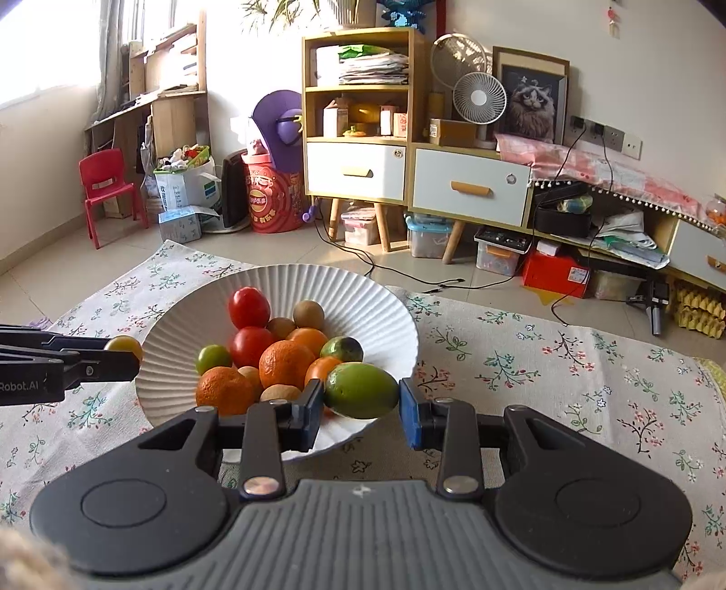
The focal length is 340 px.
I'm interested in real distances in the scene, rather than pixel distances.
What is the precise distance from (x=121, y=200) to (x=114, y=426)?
2.155 m

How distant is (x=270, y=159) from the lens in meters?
1.182

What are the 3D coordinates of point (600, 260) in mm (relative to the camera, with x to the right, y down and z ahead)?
(764, -155, 872)

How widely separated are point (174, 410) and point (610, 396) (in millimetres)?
330

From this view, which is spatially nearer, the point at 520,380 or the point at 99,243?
the point at 520,380

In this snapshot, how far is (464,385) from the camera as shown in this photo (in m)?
0.249

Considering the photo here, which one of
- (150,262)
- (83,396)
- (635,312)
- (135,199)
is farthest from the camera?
(135,199)

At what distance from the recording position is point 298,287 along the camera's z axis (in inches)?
12.16

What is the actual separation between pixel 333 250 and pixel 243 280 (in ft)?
3.082

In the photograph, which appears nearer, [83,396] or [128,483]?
[128,483]

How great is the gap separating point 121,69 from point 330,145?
1.943 metres

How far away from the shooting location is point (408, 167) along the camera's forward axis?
3.248ft

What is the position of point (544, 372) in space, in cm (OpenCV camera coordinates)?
(15.6, 5.4, 25.2)

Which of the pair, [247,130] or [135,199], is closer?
[247,130]

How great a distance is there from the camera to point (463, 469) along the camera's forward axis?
0.197ft

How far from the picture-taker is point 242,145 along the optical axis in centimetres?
148.2

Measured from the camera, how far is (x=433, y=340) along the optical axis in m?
0.290

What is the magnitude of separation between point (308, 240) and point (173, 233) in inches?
24.33

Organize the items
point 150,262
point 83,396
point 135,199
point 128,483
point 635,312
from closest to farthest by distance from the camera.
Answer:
1. point 128,483
2. point 83,396
3. point 150,262
4. point 635,312
5. point 135,199

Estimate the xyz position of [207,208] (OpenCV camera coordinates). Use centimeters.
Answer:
(-71.6, -47.2, 142.4)

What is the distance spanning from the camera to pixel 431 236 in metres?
1.132

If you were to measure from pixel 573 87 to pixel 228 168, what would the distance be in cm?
136.5

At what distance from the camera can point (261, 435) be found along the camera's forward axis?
76 mm
